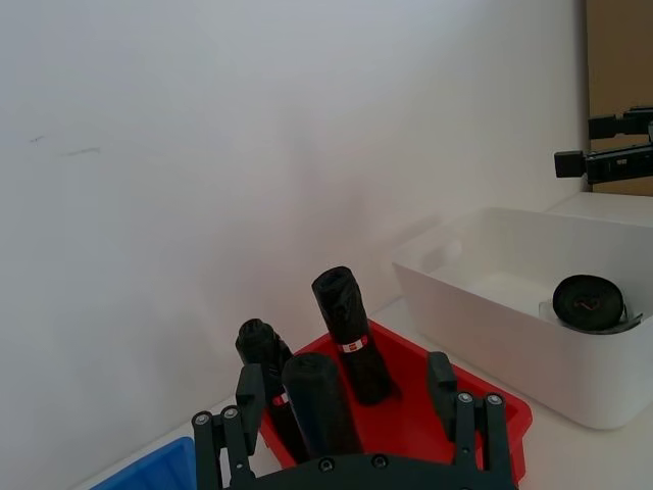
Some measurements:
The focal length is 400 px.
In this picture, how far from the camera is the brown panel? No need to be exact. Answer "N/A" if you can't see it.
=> 27 in
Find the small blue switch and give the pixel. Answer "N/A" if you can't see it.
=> N/A
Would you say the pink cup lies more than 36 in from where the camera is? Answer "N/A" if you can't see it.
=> N/A
